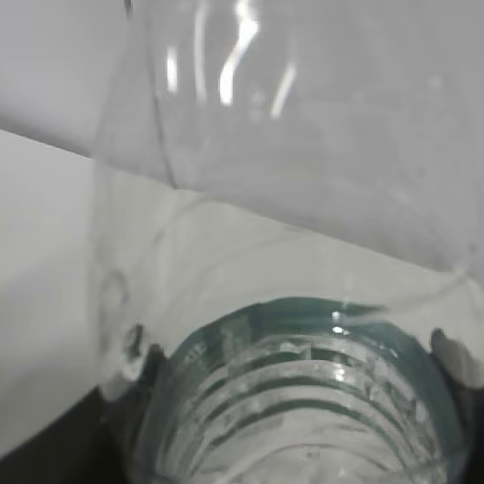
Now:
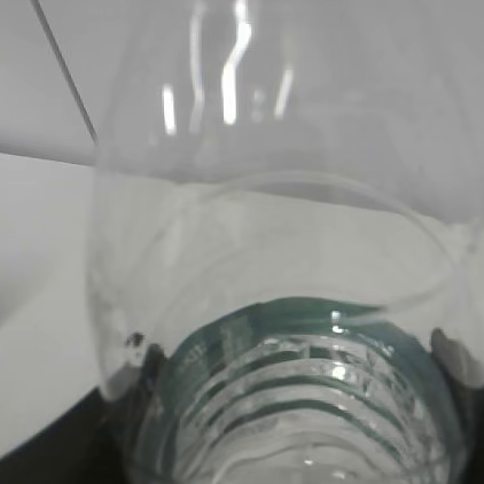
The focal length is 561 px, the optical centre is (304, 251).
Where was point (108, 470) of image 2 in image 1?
on the gripper
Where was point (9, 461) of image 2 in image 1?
on the gripper
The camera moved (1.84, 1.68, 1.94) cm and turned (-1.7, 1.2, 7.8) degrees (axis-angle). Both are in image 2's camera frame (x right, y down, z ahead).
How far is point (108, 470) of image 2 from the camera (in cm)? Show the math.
Match in image 1: it moves with the camera, so can't triangulate
Depth by eye ≈ 8.6 cm
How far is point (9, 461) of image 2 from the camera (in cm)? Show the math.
Match in image 1: it moves with the camera, so can't triangulate
Depth by eye ≈ 7.7 cm
